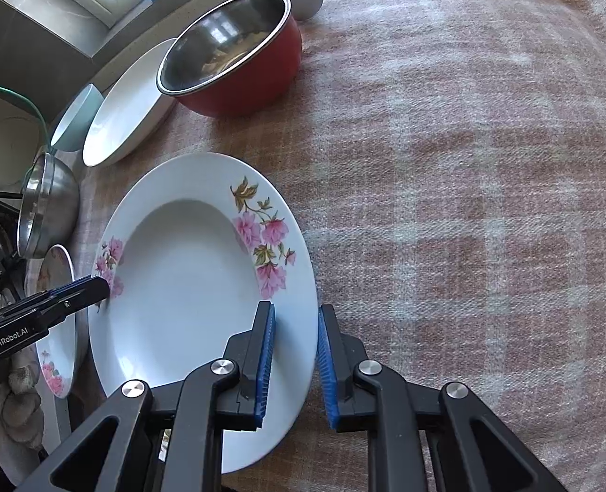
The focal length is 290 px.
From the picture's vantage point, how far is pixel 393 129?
0.502ft

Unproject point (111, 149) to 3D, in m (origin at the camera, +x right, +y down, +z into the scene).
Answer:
(-0.229, -0.116, 0.279)

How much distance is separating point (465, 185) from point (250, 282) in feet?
0.406

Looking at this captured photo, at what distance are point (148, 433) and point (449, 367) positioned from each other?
12.8 cm

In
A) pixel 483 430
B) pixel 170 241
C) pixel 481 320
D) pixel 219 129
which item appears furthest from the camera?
pixel 219 129

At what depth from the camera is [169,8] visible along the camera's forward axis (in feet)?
1.059

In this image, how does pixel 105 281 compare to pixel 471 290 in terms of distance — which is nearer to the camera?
pixel 471 290

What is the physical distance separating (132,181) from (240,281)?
0.183 metres

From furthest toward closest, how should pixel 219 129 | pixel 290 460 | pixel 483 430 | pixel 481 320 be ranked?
pixel 219 129 > pixel 290 460 > pixel 481 320 > pixel 483 430

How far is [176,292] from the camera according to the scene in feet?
0.593

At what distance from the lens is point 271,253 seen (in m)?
0.133

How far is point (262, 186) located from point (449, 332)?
11.7cm

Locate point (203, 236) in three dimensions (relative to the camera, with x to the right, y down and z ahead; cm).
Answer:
(-6.1, -0.6, 17.1)

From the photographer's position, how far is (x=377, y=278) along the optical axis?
143 mm

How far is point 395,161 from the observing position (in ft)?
0.493

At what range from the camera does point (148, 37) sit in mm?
363

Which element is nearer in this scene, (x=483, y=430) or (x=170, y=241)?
(x=483, y=430)

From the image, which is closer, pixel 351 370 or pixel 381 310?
pixel 351 370

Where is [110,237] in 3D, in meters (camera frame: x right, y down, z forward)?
(-0.154, -0.006, 0.196)

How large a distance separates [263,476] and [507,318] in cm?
17.1

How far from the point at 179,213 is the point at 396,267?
0.136 metres

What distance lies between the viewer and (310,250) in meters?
0.161

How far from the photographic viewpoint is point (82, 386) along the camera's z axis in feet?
0.761
